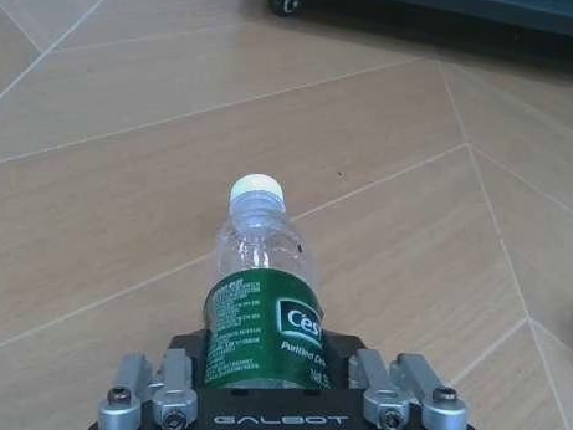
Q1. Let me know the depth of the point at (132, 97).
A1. 41.1 centimeters or so.

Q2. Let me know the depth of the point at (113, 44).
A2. 47.4 centimeters or so.

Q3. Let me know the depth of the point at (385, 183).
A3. 39.7 centimeters or so.

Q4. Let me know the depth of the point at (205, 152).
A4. 37.7 centimeters or so.

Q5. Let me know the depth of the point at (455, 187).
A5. 41.5 centimeters or so.

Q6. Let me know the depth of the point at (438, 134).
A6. 47.4 centimeters or so.

